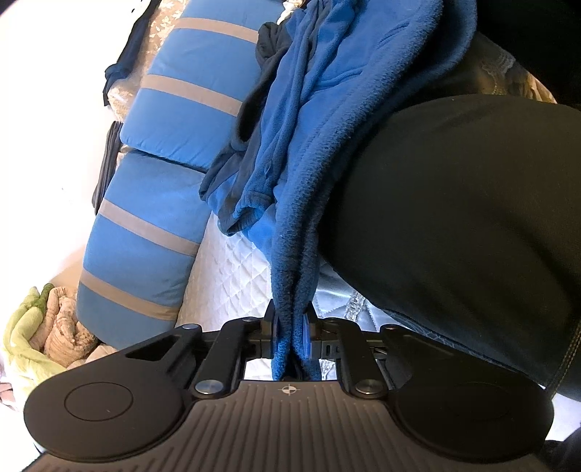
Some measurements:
Of point (354, 367) and point (91, 269), the more distant from the viewpoint is point (91, 269).
The range from the camera to point (151, 58) is 25 inches.
Taking depth into account, point (91, 269) and point (151, 58) are 27 inches apart.
The estimated depth of point (238, 223) from the camera is 14 inches.
From point (206, 22) to point (238, 223) it is 25 inches.
Looking through the camera, point (340, 21) is about 11 inches away.
In this image, the depth of point (156, 279) is roughly 27 inches.
